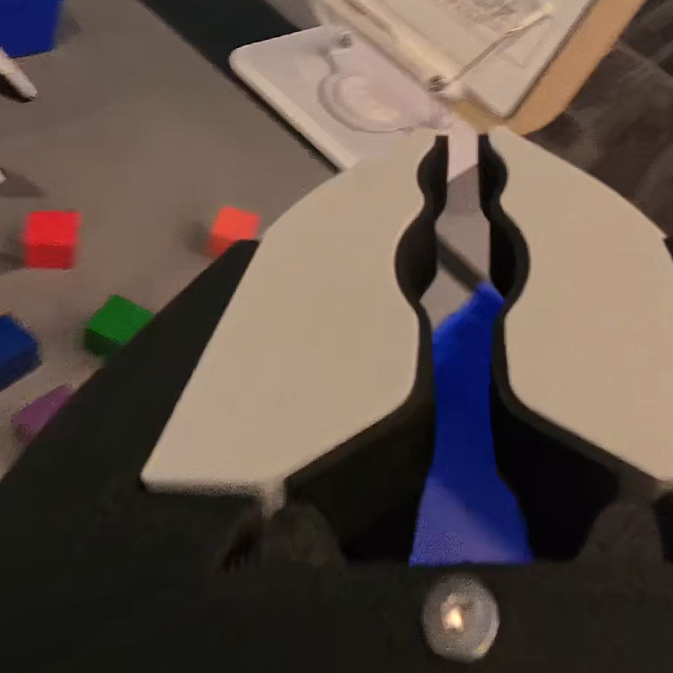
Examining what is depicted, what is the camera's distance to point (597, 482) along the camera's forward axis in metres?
0.068

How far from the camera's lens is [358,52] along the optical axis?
63.1cm

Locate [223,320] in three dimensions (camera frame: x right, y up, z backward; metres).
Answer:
(-0.013, 0.003, -0.089)

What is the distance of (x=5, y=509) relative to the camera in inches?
2.98

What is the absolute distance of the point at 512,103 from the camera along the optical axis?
407mm

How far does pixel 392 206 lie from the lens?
3.99 inches

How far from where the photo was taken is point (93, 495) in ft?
0.246

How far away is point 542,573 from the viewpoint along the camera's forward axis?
5.7 cm

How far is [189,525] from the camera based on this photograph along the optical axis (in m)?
0.071

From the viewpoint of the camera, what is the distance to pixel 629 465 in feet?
0.217

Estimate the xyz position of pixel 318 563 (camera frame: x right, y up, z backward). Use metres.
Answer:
(0.000, -0.018, -0.064)
